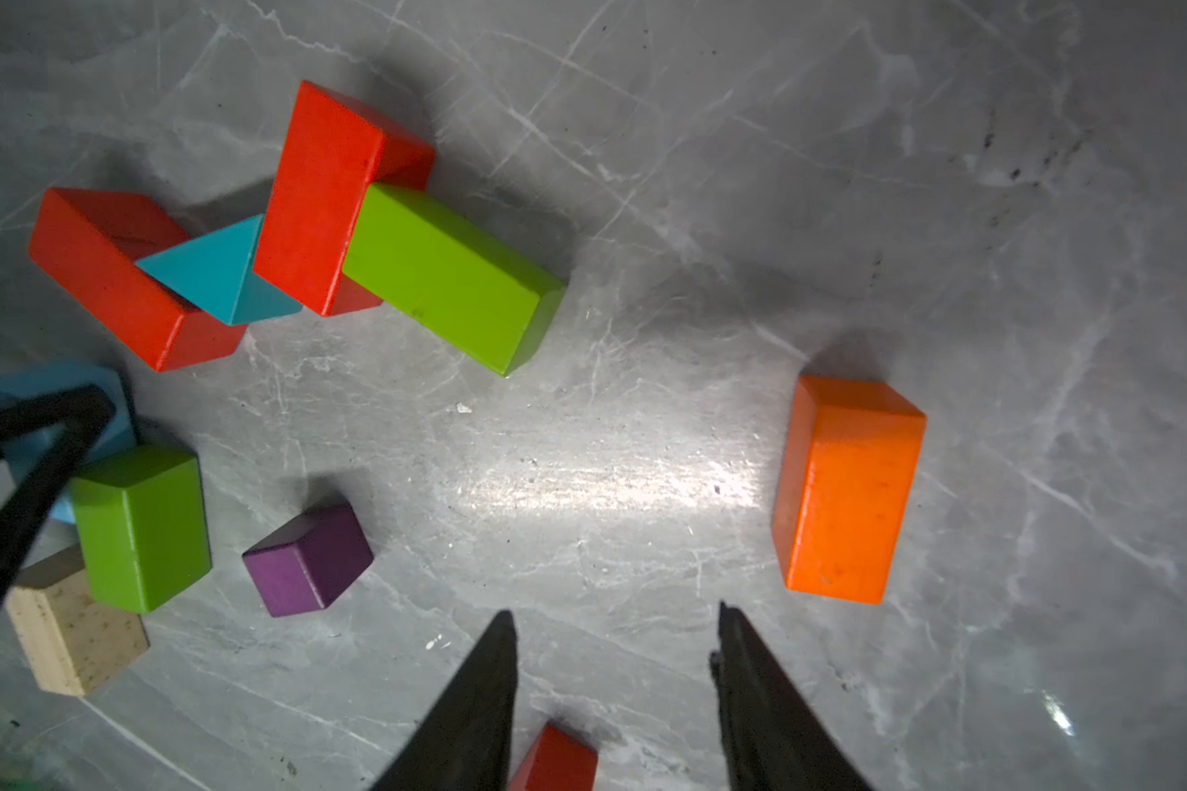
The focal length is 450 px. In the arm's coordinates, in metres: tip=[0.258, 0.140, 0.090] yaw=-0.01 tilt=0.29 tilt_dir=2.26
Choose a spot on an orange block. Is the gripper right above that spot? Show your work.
Orange block: pixel (855, 434)
Going straight down, the gripper lands at: (640, 467)
Error right in the image ≈ 0.064 m
Error up in the image ≈ 0.028 m
Image right, in the arm's axes = (cos(yaw), sin(yaw)) = (cos(-0.01), sin(-0.01)) = (1.000, -0.010)
Image up, in the arm's axes = (-sin(yaw), cos(yaw)) = (0.010, 1.000)
Move = error right * image right + error up * image up = 0.064 * (1.000, -0.010) + 0.028 * (0.010, 1.000) = (0.064, 0.027) m
Goal = tip + move = (0.258, 0.140) + (0.064, 0.027) = (0.322, 0.167) m
Distance to move = sqrt(0.064^2 + 0.027^2) = 0.069 m
Lined up (within 0.02 m)? 0.069 >= 0.02, so no
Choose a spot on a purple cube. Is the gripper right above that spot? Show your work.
Purple cube: pixel (305, 563)
Going straight down, the gripper lands at: (640, 467)
Error right in the image ≈ -0.131 m
Error up in the image ≈ -0.037 m
Image right, in the arm's axes = (cos(yaw), sin(yaw)) = (cos(-0.01), sin(-0.01)) = (1.000, -0.010)
Image up, in the arm's axes = (-sin(yaw), cos(yaw)) = (0.010, 1.000)
Move = error right * image right + error up * image up = -0.131 * (1.000, -0.010) + (-0.037) * (0.010, 1.000) = (-0.131, -0.036) m
Goal = tip + move = (0.258, 0.140) + (-0.131, -0.036) = (0.127, 0.104) m
Distance to move = sqrt((-0.131)^2 + (-0.036)^2) = 0.136 m
Lined up (within 0.02 m)? 0.136 >= 0.02, so no
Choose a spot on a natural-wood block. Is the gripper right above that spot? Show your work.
Natural-wood block: pixel (82, 638)
Going straight down, the gripper lands at: (640, 467)
Error right in the image ≈ -0.275 m
Error up in the image ≈ -0.100 m
Image right, in the arm's axes = (cos(yaw), sin(yaw)) = (cos(-0.01), sin(-0.01)) = (1.000, -0.010)
Image up, in the arm's axes = (-sin(yaw), cos(yaw)) = (0.010, 1.000)
Move = error right * image right + error up * image up = -0.275 * (1.000, -0.010) + (-0.100) * (0.010, 1.000) = (-0.276, -0.097) m
Goal = tip + move = (0.258, 0.140) + (-0.276, -0.097) = (-0.018, 0.043) m
Distance to move = sqrt((-0.276)^2 + (-0.097)^2) = 0.293 m
Lined up (within 0.02 m)? 0.293 >= 0.02, so no
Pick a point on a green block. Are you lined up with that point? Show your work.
Green block: pixel (135, 496)
Going straight down, the gripper lands at: (640, 467)
Error right in the image ≈ -0.211 m
Error up in the image ≈ -0.019 m
Image right, in the arm's axes = (cos(yaw), sin(yaw)) = (cos(-0.01), sin(-0.01)) = (1.000, -0.010)
Image up, in the arm's axes = (-sin(yaw), cos(yaw)) = (0.010, 1.000)
Move = error right * image right + error up * image up = -0.211 * (1.000, -0.010) + (-0.019) * (0.010, 1.000) = (-0.211, -0.017) m
Goal = tip + move = (0.258, 0.140) + (-0.211, -0.017) = (0.047, 0.123) m
Distance to move = sqrt((-0.211)^2 + (-0.017)^2) = 0.212 m
Lined up (within 0.02 m)? 0.212 >= 0.02, so no
